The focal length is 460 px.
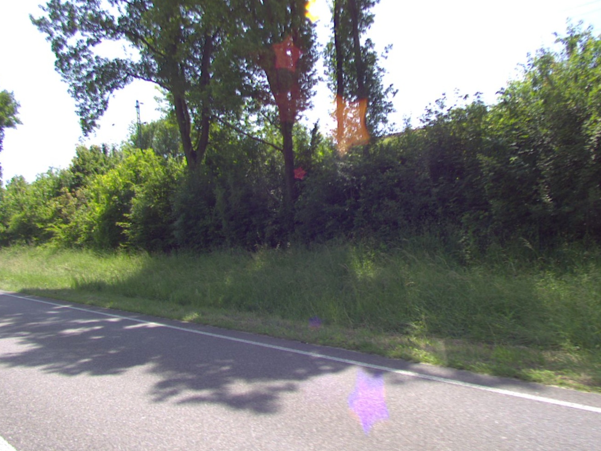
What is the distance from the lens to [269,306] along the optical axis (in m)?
11.3

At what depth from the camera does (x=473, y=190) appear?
12.9 meters

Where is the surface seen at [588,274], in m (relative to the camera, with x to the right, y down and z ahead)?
(5.65, 0.92, 8.98)

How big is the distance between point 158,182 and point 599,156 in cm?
2077

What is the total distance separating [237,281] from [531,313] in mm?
9038

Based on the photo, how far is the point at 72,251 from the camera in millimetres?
28514

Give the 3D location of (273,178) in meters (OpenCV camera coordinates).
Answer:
(-1.31, -2.19, 22.49)

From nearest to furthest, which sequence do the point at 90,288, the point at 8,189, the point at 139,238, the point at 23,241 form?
the point at 90,288
the point at 139,238
the point at 23,241
the point at 8,189

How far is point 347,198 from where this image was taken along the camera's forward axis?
1632 cm

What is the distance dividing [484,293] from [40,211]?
36526mm

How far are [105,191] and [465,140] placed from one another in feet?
78.6

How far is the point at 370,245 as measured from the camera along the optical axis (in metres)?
13.9

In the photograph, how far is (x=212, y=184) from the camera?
2254 centimetres

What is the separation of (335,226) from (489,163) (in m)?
5.75

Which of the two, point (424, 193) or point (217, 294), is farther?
point (424, 193)

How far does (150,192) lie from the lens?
2462cm

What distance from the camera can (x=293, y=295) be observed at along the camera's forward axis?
1175cm

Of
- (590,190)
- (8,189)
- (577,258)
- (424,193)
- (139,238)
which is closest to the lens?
(577,258)

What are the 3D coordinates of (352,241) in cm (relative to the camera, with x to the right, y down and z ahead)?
(155, 46, 1375)

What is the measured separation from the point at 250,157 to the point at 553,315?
16381 millimetres

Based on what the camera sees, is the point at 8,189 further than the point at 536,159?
Yes

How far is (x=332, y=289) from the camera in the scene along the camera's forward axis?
434 inches

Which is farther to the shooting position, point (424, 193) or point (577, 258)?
point (424, 193)
